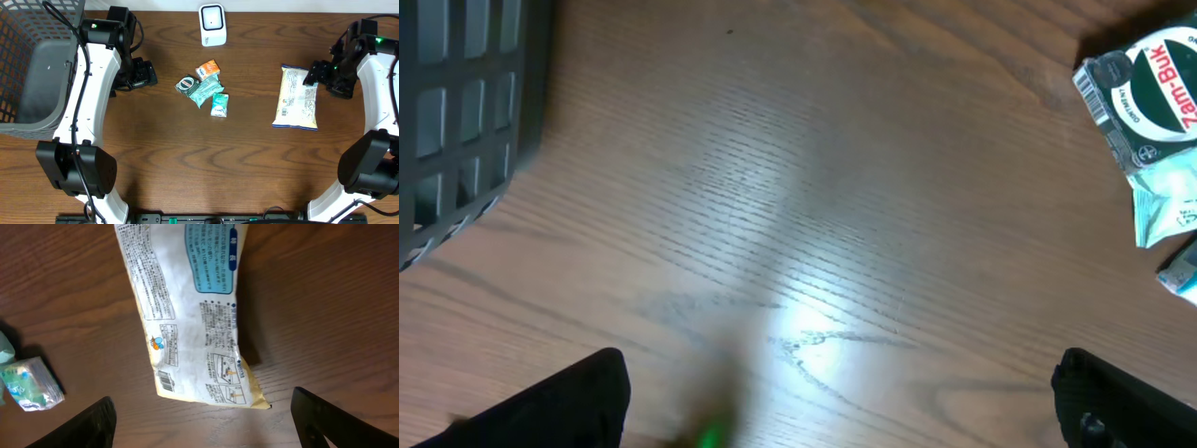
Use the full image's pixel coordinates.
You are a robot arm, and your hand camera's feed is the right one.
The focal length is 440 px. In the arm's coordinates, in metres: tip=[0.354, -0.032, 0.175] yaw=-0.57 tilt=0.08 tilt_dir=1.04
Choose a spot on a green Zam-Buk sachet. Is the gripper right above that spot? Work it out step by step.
Green Zam-Buk sachet: at (1173, 97)
Spot straight below the gripper: (835, 164)
Gap right in the picture: about 0.165 m
Gap up in the picture: about 0.046 m
Picture right, in the arm's axes = (cos(yaw), sin(yaw)) = (cos(-0.57), sin(-0.57)) = (0.842, -0.540)
Picture up, in the arm's axes = (-sin(yaw), cos(yaw)) = (0.540, 0.842)
Move = gap right * picture right + gap up * picture up = 0.165 * (0.842, -0.540) + 0.046 * (0.540, 0.842) = (0.164, -0.050) m
Goal = tip + move = (0.354, -0.032) + (0.164, -0.050) = (0.518, -0.082) m
Length of the move = sqrt(0.164^2 + (-0.050)^2) = 0.171 m
Lined up (within 0.02 m)? 0.171 >= 0.02, so no
